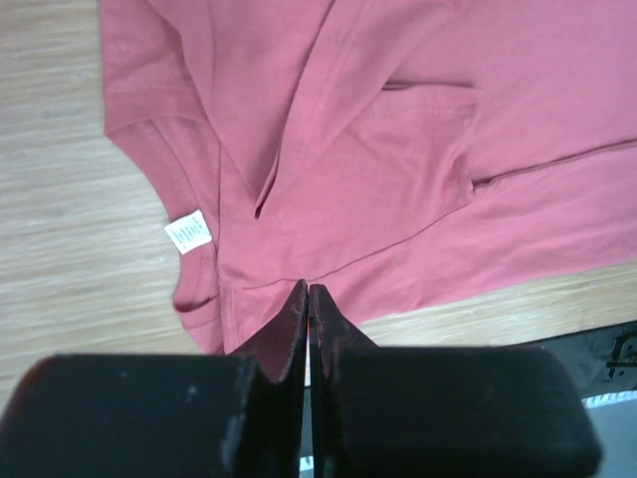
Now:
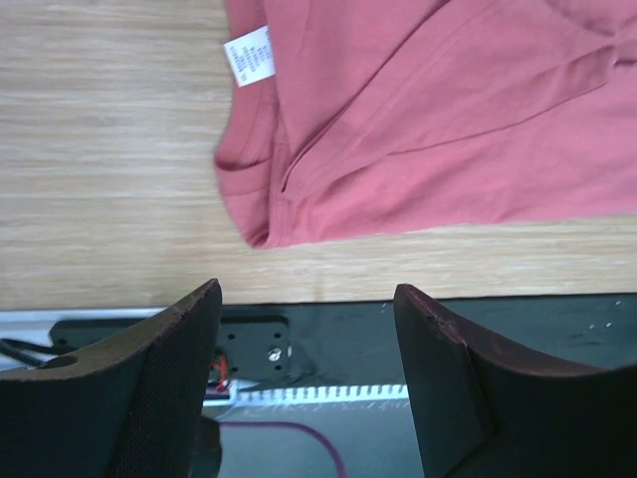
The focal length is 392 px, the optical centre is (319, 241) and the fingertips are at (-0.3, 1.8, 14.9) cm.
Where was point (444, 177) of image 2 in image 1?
[363, 285]
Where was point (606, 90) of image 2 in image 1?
[473, 204]
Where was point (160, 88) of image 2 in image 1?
[121, 260]
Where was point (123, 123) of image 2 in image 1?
[96, 289]
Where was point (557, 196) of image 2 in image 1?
[461, 281]
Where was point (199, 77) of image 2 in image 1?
[149, 248]
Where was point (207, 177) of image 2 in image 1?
[169, 316]
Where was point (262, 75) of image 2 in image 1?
[197, 243]
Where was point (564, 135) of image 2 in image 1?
[452, 239]
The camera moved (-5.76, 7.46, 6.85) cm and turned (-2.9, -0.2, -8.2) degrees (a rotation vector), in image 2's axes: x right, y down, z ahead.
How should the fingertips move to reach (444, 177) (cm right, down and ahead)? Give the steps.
Match in image 1: (363, 285)
Lens distortion: small
Corrected for the turn = (363, 285) rotated by (2.9, 0.2, 8.2) degrees = (359, 271)
Disparity in y = 271 - 177 = 94 px
Pixels from centre = 271 - 241 = 30 px
Depth = (focal length * move down - pixels from centre * move ahead) / disparity = (392 * 7.46 - 30 * 6.85) / 94 = (2924.32 - 205.5) / 94 = 2718.82 / 94 = 28.9 cm
Right of the camera = (x - centre x) * depth / focal length = (444 - 319) * 28.9 / 392 = 9.2 cm
Down from the camera = (y - centre y) * depth / focal length = (177 - 241) * 28.9 / 392 = -4.7 cm
Offset = (right, down, depth) - fingertips = (9.2, -4.7, 28.9) - (-0.3, 1.8, 14.9) = (9.5, -6.5, 14.0) cm
Between the fingers? no
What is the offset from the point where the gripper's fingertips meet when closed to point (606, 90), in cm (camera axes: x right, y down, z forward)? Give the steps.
Match in image 1: (473, 204)
Lens distortion: small
Corrected for the turn = (473, 204) rotated by (2.9, 0.2, 8.2) degrees = (480, 207)
Disparity in x = 480 - 606 = -126 px
Pixels from centre = 480 - 319 = 161 px
Depth = (focal length * move right - pixels from centre * move ahead) / disparity = (392 * (-5.76) - 161 * 6.85) / (-126) = (-2257.92 - 1102.85) / (-126) = -3360.77 / (-126) = 26.7 cm
Right of the camera ~ 19.8 cm
Down from the camera ~ -10.4 cm
Offset = (right, down, depth) - fingertips = (19.8, -10.4, 26.7) - (-0.3, 1.8, 14.9) = (20.1, -12.2, 11.8) cm
Between the fingers? no
